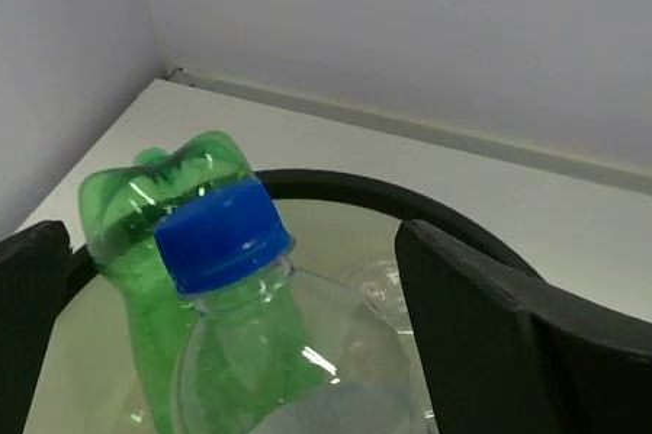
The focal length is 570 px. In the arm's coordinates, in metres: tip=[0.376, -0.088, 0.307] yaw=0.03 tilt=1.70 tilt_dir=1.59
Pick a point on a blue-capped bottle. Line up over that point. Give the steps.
Blue-capped bottle: at (296, 411)
Going straight down, the gripper lands at: (228, 231)
Error right in the picture ≈ 0.015 m
Error up in the picture ≈ -0.039 m
Picture right, in the arm's axes = (cos(yaw), sin(yaw)) = (cos(0.03), sin(0.03)) = (1.000, 0.030)
Picture up, in the arm's axes = (-sin(yaw), cos(yaw)) = (-0.030, 1.000)
Move = error right × picture right + error up × picture up = 0.015 × (1.000, 0.030) + (-0.039) × (-0.030, 1.000) = (0.016, -0.039) m
New position = tip + move = (0.376, -0.088) + (0.016, -0.039) = (0.392, -0.127) m
Distance to move = √(0.016² + (-0.039)²) = 0.042 m
Lined up before the move (within 0.02 m)? 0.042 ≥ 0.02, so no
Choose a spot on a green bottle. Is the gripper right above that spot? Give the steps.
Green bottle: at (122, 201)
Going straight down, the gripper lands at: (228, 231)
Error right in the picture ≈ -0.034 m
Error up in the picture ≈ 0.023 m
Picture right, in the arm's axes = (cos(yaw), sin(yaw)) = (cos(0.03), sin(0.03)) = (1.000, 0.030)
Picture up, in the arm's axes = (-sin(yaw), cos(yaw)) = (-0.030, 1.000)
Move = error right × picture right + error up × picture up = -0.034 × (1.000, 0.030) + 0.023 × (-0.030, 1.000) = (-0.035, 0.022) m
New position = tip + move = (0.376, -0.088) + (-0.035, 0.022) = (0.341, -0.066) m
Distance to move = √((-0.035)² + 0.022²) = 0.041 m
Lined up (within 0.02 m)? 0.041 ≥ 0.02, so no
